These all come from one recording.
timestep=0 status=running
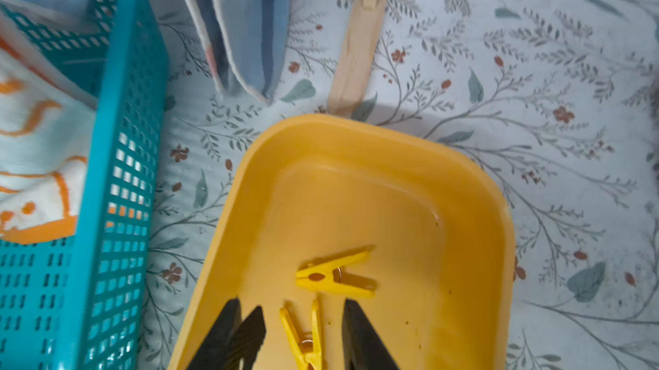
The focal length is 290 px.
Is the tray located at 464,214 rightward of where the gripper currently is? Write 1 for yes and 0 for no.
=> 1
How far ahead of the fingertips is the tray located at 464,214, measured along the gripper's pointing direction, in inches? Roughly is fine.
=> Around 4 inches to go.
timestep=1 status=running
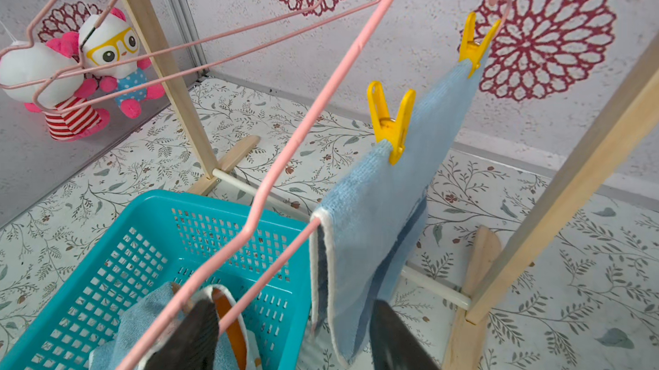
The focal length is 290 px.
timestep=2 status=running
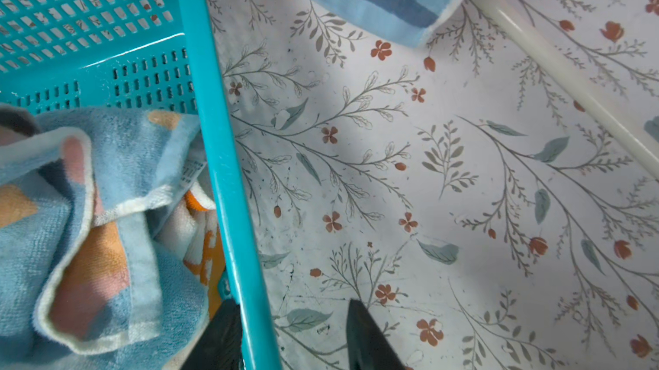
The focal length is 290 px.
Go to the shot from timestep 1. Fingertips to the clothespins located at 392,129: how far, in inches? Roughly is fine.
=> It measures 5 inches.
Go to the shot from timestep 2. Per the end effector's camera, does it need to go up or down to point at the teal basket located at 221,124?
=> In the picture, up.
